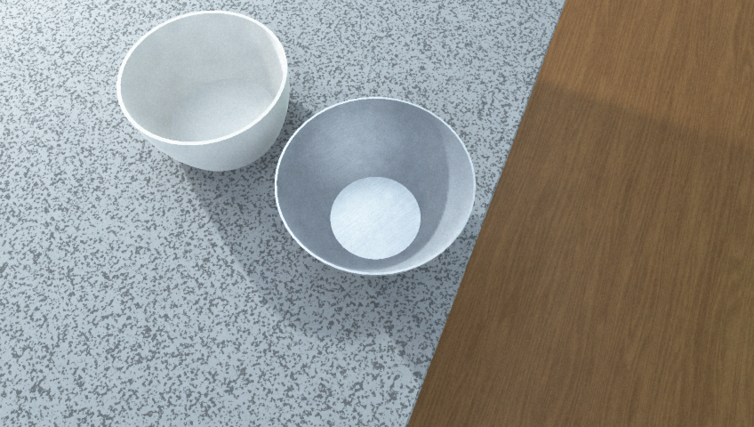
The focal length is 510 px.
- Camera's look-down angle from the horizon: 65°
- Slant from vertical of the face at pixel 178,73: 18°
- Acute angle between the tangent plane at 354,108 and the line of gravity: 15°
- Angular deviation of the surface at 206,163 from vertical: 14°
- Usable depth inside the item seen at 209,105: 3.3 inches
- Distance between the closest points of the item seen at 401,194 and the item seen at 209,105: 1.4 inches
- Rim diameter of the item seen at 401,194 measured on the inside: 7.1 inches
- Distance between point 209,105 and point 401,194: 10.0 inches
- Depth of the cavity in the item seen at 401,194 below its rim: 3.3 inches
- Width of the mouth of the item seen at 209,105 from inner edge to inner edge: 6.5 inches
